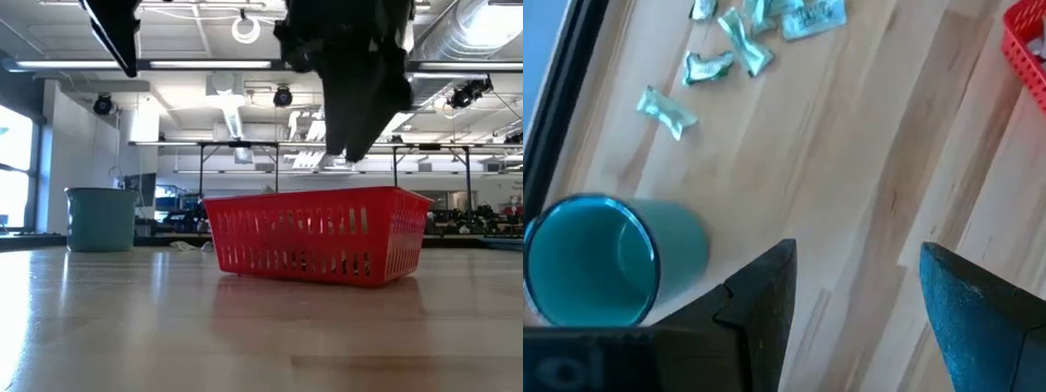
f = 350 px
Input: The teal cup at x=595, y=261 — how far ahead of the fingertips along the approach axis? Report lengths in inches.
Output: 7.2 inches.
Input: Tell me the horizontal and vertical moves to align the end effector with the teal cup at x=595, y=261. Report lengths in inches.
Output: 8.9 inches to the left / 4.2 inches down.
